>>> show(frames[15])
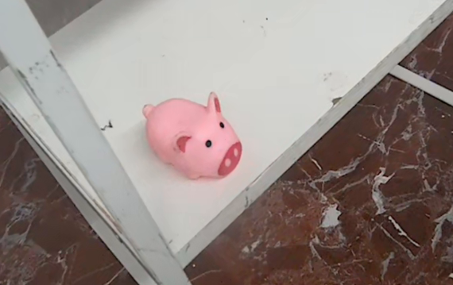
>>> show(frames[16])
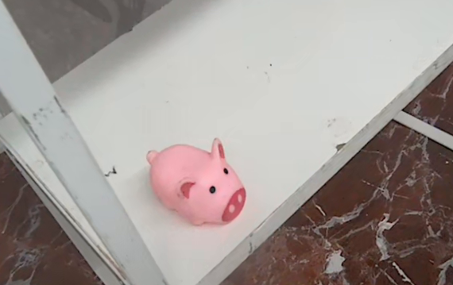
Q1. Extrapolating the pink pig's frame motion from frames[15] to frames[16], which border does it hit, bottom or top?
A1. bottom

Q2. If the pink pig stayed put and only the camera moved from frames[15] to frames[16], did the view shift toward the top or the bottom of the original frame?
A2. the top

